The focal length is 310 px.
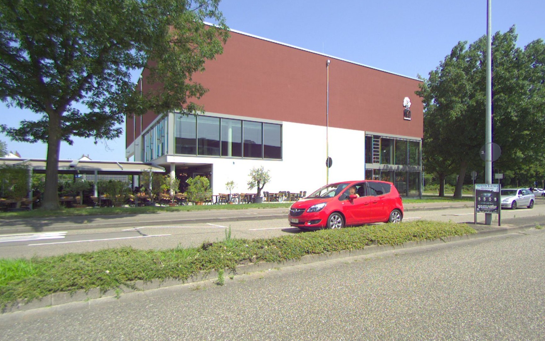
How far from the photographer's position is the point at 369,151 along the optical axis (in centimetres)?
3550

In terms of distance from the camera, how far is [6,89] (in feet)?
43.3

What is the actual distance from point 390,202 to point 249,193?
18.0m

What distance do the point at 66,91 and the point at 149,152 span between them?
17831 mm

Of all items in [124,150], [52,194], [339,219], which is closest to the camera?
[339,219]

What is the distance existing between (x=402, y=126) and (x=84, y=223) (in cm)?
3603

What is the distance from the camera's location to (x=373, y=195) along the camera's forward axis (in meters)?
10.0

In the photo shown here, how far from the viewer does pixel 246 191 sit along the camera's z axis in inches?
1073

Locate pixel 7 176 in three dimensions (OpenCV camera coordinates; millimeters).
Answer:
(-13736, 305, 15947)

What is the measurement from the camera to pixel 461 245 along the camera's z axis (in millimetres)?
7037

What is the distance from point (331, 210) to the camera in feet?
30.8

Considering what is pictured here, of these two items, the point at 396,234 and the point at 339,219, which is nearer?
the point at 396,234

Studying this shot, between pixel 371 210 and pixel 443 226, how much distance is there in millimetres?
2410

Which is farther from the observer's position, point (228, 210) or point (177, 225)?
point (228, 210)

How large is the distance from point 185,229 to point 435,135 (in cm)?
3127

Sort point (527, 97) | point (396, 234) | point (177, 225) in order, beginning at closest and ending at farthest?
point (396, 234) < point (177, 225) < point (527, 97)

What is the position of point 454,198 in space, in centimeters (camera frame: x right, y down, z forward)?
(1667, 248, 2867)

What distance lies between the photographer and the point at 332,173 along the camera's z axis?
3231 centimetres

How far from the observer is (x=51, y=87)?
513 inches

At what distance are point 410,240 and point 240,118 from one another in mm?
21942

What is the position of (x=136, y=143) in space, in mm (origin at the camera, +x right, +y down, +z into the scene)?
(-17421, -3231, 39626)

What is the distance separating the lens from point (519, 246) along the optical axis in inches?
278

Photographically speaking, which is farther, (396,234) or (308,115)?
(308,115)
